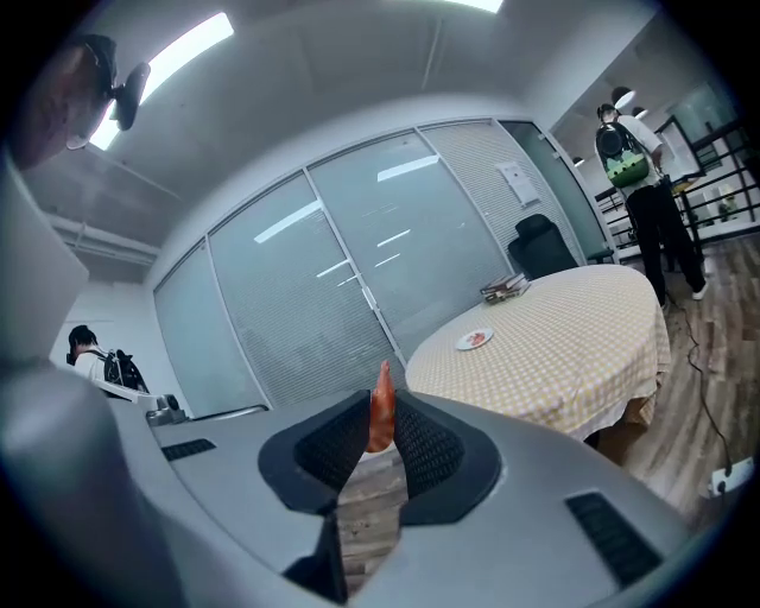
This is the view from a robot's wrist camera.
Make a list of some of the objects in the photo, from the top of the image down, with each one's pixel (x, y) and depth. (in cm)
1. white paper sheet: [521, 185]; 127.6 cm
2. white plate: [464, 343]; 65.8 cm

